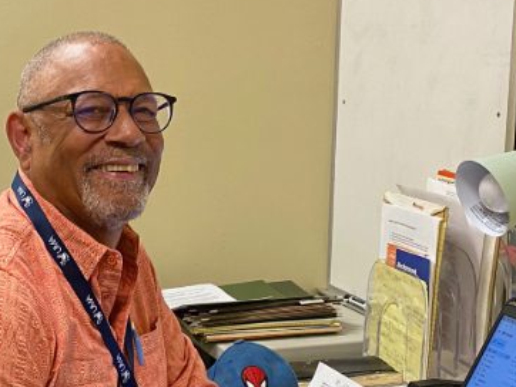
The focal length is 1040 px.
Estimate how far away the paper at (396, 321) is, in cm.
197.4
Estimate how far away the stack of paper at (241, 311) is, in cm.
228.9
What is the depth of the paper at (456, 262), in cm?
188.7
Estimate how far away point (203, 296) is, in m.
2.520
